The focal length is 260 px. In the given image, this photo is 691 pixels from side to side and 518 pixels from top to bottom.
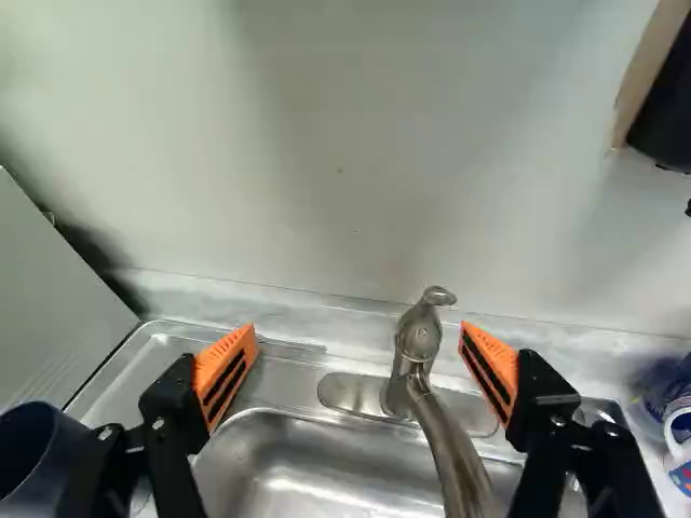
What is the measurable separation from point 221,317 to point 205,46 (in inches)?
15.53

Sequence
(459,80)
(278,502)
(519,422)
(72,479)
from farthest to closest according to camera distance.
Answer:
(278,502) → (459,80) → (519,422) → (72,479)

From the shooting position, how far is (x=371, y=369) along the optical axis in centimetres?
42.2

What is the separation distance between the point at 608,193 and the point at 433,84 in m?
0.195

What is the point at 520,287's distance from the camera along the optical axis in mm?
336

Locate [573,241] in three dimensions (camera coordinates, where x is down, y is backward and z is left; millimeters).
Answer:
(-31, -279, -238)

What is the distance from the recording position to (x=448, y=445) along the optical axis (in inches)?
7.20

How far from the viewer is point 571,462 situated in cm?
9.7

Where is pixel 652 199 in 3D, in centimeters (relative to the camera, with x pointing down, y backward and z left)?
(-6.7, -23.5, -28.0)

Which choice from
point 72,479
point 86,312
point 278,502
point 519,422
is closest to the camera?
point 72,479

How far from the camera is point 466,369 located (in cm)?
41.7

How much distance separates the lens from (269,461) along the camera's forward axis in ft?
1.531

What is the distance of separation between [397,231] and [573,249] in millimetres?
196

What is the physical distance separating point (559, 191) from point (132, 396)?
648 millimetres

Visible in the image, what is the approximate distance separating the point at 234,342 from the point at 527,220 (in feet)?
0.976

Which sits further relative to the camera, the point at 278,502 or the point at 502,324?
the point at 278,502

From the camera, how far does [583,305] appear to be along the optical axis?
0.338 meters

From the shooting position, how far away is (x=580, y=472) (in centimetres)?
10.4

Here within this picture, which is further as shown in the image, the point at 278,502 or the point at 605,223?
the point at 278,502

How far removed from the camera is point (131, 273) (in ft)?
1.512

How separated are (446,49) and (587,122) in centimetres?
13.1

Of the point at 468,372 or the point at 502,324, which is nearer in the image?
the point at 502,324

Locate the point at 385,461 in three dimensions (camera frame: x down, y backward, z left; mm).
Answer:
(314, -421, -50)
